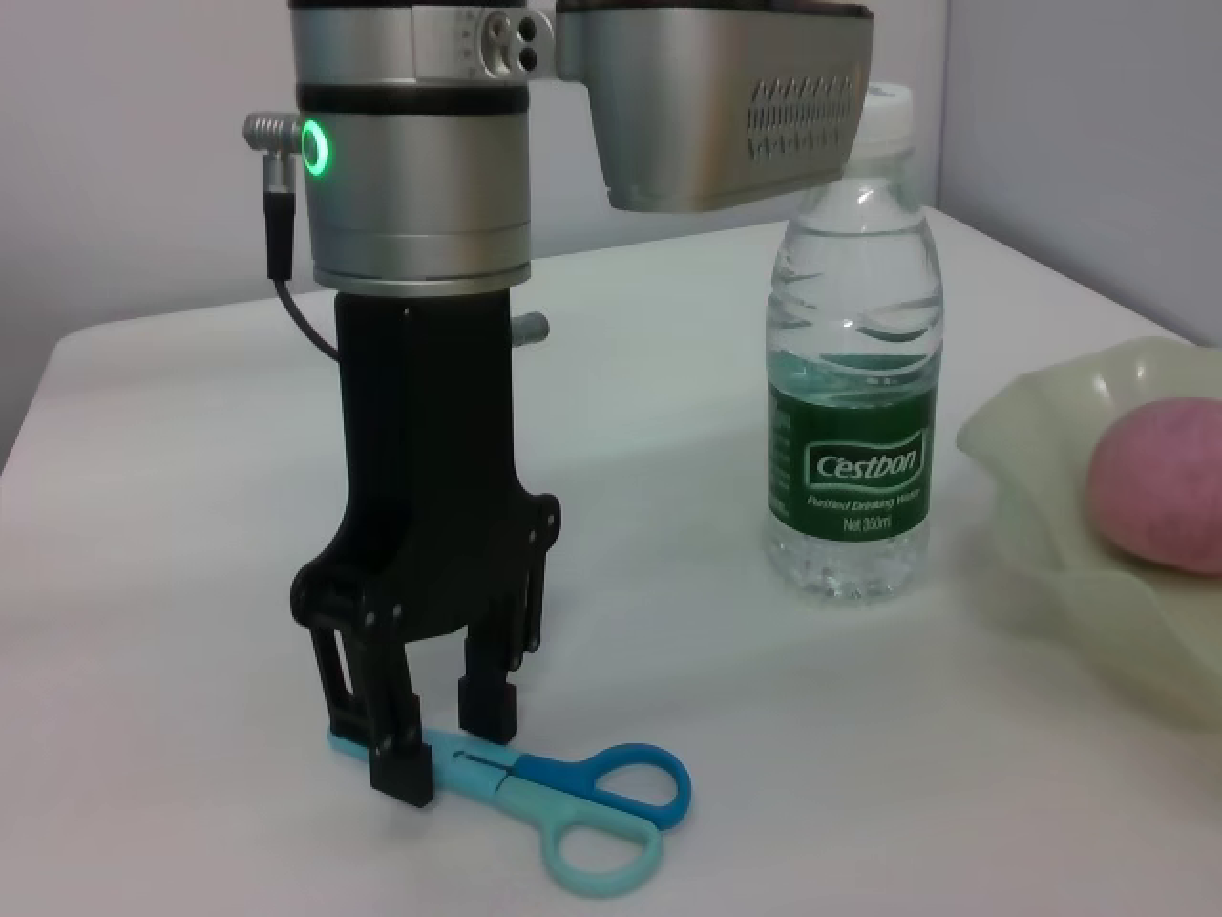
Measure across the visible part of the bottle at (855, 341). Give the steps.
True size ≈ 5.7 cm
Endpoints: (768, 341), (940, 341)
Size in pixels = 940 - 768 = 172 px
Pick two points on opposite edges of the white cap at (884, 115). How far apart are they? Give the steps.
True size ≈ 2.1 cm
Endpoints: (880, 154), (888, 84)
Size in pixels = √((888 - 880)² + (154 - 84)²) = 70 px
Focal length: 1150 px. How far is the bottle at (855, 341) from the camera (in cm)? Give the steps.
Depth = focal length × true size / size in pixels = 1150 × 5.7 / 172 = 38.1 cm
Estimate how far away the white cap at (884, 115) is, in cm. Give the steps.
Depth = focal length × true size / size in pixels = 1150 × 2.1 / 70 = 34.5 cm
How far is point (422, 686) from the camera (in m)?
0.401
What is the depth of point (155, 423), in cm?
60.4
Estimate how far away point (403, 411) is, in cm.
28.7
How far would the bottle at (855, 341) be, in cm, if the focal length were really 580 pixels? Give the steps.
Depth = focal length × true size / size in pixels = 580 × 5.7 / 172 = 19.2 cm
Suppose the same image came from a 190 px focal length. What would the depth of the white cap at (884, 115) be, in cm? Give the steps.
Depth = focal length × true size / size in pixels = 190 × 2.1 / 70 = 5.7 cm
